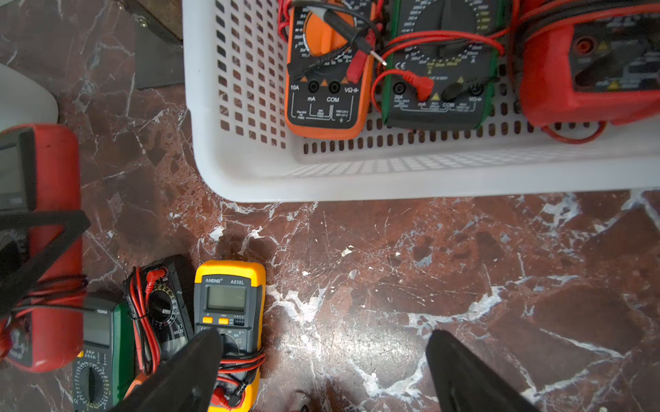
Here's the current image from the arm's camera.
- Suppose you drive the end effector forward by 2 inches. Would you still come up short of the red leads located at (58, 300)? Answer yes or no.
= Yes
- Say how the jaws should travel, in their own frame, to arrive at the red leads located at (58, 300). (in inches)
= left by 8.5; down by 2.4; forward by 2.9
